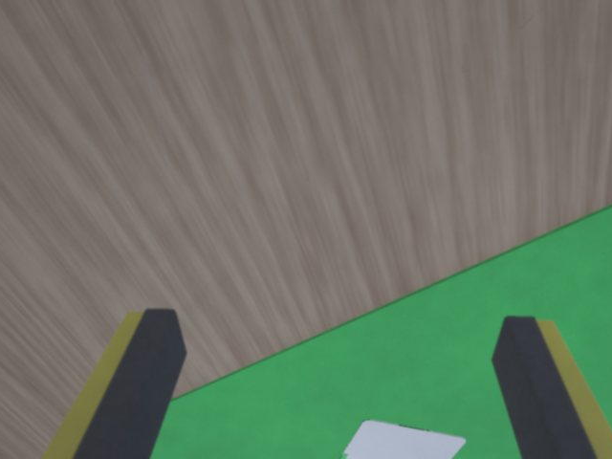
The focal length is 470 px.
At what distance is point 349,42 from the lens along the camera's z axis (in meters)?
0.124

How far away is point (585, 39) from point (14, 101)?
159 mm

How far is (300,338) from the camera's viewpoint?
191 mm

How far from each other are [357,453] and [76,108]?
199mm

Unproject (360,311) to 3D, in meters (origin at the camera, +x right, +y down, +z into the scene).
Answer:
(0.021, 0.032, 0.181)

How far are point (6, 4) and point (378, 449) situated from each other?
0.229 meters

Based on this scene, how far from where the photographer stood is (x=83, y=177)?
15.3 cm

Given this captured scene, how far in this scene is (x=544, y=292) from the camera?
0.168m

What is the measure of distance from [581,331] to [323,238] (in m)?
0.111

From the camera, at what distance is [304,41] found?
124mm

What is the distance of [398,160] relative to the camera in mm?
142

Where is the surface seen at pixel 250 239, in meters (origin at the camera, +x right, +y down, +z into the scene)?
(-0.019, 0.004, 0.163)

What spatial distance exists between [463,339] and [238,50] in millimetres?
136

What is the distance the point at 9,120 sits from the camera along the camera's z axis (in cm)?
14.3

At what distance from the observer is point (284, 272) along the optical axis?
0.562ft

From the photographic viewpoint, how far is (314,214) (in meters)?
0.156

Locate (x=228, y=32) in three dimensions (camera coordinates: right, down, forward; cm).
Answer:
(-2.0, -5.2, 12.4)
